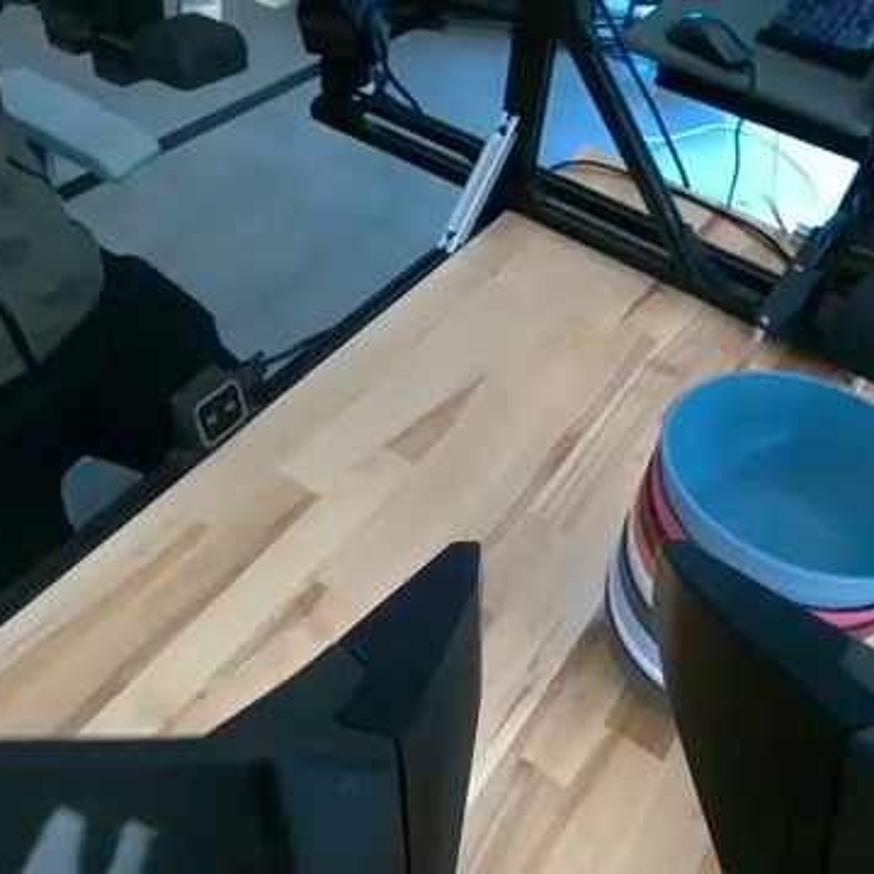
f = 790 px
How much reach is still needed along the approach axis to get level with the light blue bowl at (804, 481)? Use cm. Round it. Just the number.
32

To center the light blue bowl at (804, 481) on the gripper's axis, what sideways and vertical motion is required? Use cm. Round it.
right 16; down 13

